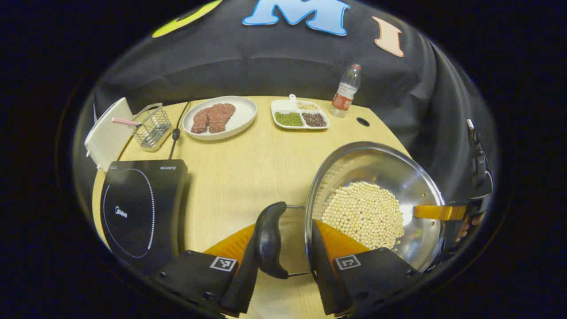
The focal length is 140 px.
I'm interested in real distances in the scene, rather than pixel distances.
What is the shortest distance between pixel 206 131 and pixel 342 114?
40.5cm

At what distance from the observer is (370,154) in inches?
8.28

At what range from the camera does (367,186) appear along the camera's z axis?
0.23 m

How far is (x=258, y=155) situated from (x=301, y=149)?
0.296ft

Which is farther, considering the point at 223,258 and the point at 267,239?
the point at 267,239

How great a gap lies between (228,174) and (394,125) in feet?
2.80

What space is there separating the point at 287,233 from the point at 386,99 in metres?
0.76

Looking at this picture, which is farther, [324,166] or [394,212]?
[394,212]

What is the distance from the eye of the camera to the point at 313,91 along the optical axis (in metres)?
0.47

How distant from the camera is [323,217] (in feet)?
0.62

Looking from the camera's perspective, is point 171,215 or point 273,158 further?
point 273,158

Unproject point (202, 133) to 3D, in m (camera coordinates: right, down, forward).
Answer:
(-0.192, -0.078, 0.286)

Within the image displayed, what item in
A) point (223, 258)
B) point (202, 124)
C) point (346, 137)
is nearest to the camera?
point (223, 258)

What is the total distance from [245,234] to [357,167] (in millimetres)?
207

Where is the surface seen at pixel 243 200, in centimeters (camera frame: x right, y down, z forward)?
(-6.2, 6.6, 20.4)

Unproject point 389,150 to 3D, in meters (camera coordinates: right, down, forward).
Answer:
(0.192, -0.024, 0.204)

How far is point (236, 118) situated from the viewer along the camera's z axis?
0.33 meters

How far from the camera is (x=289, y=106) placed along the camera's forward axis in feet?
1.25

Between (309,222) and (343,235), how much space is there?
35 millimetres

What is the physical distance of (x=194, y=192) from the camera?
7.93 inches

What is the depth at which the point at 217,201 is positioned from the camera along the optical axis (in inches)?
7.70

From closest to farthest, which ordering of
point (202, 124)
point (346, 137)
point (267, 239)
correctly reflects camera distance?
point (267, 239) → point (202, 124) → point (346, 137)

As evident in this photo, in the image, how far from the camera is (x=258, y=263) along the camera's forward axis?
0.259 ft
